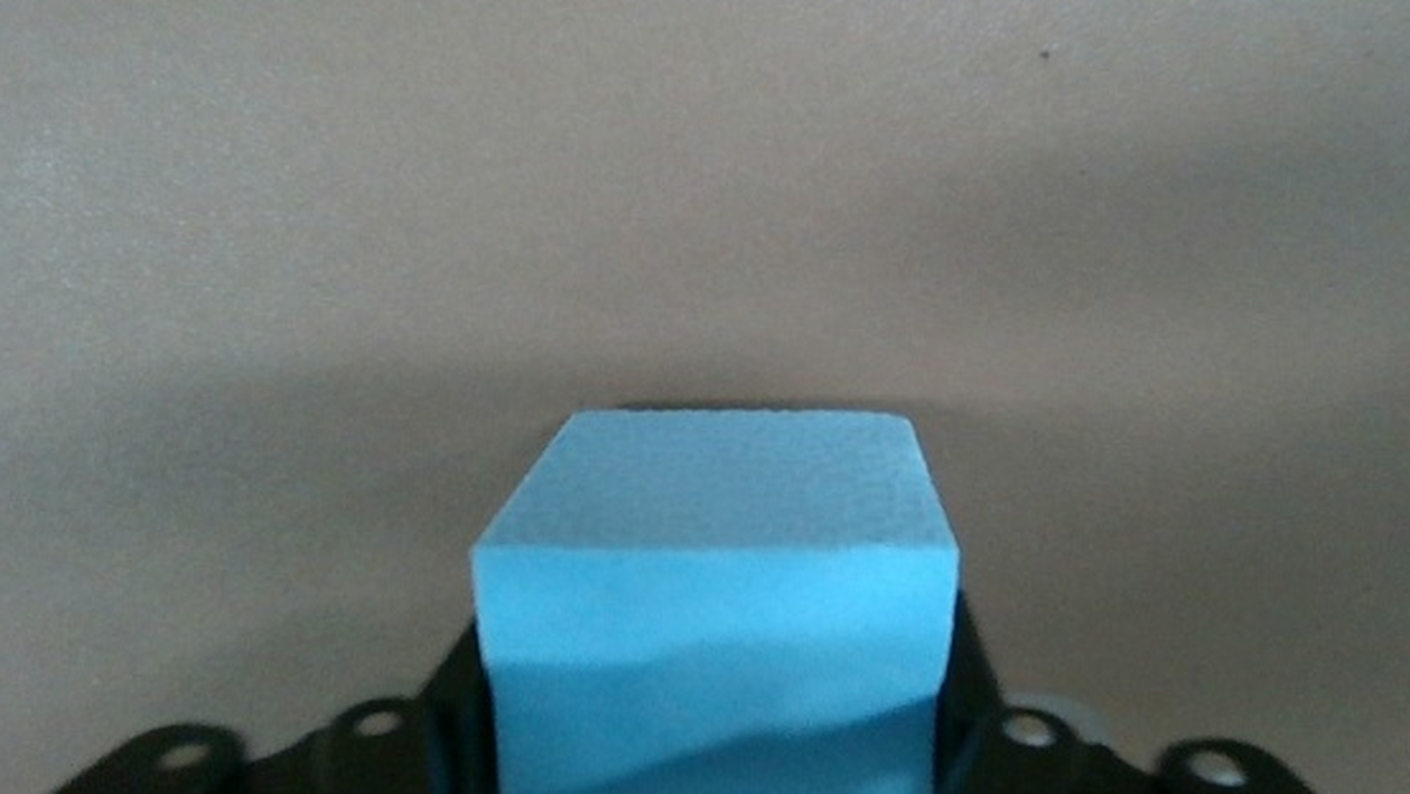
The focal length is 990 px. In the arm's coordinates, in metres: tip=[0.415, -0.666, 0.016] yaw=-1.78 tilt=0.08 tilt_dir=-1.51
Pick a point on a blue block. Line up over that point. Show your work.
Blue block: at (708, 556)
Where the gripper would land: (729, 671)
Error right in the picture ≈ -0.002 m
Error up in the picture ≈ 0.033 m
Picture right, in the arm's axes = (cos(yaw), sin(yaw)) = (cos(-1.78), sin(-1.78)) = (-0.208, -0.978)
Picture up, in the arm's axes = (-sin(yaw), cos(yaw)) = (0.978, -0.208)
Move = error right * picture right + error up * picture up = -0.002 * (-0.208, -0.978) + 0.033 * (0.978, -0.208) = (0.033, -0.005) m
New position = tip + move = (0.415, -0.666) + (0.033, -0.005) = (0.448, -0.671) m
Length of the move = sqrt(0.033^2 + (-0.005)^2) = 0.033 m
Lined up already (within 0.02 m)? 0.033 >= 0.02, so no
